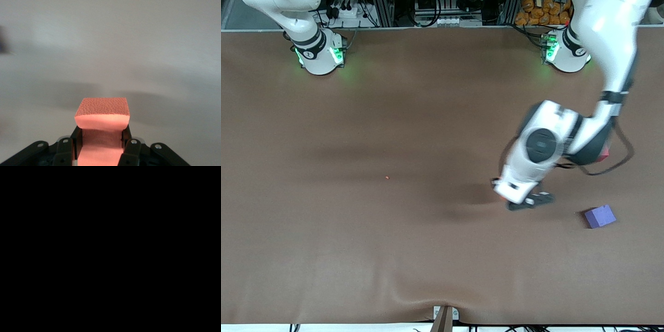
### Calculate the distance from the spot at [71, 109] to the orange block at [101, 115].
Estimated: 20.3 centimetres.

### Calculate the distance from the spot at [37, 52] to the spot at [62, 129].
Estimated: 19.0 centimetres.

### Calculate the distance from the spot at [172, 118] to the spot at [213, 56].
Estimated: 15.7 centimetres.

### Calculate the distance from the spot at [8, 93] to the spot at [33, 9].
Estimated: 20.1 centimetres.

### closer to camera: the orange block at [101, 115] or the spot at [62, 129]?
That would be the orange block at [101, 115].

